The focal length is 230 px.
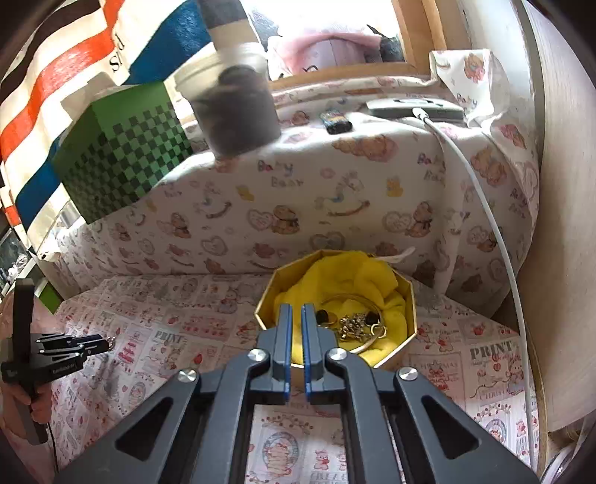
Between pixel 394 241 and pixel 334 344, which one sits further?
pixel 394 241

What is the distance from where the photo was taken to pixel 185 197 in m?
0.219

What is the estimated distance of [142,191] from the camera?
20.8cm

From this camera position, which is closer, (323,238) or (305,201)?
(305,201)

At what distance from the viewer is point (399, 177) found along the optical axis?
164 mm

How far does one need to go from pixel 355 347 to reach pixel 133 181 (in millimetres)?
269

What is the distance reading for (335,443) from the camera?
11.7 centimetres

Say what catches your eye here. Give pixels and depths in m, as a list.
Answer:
- yellow box (409, 298): 0.163 m

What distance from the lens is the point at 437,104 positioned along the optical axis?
0.486ft

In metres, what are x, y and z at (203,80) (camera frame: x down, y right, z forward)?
(-0.150, -0.081, 0.145)

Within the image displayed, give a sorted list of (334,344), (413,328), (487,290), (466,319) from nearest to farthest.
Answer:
(334,344), (413,328), (466,319), (487,290)

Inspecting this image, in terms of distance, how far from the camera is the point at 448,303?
0.192 meters

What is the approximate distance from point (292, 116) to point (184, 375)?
271mm

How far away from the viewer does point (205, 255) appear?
0.904ft

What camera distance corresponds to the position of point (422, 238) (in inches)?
7.80

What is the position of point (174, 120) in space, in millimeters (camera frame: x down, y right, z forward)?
(-183, -171, 246)

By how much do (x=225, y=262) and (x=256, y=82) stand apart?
0.683 feet

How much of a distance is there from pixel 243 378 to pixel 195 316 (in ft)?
0.691
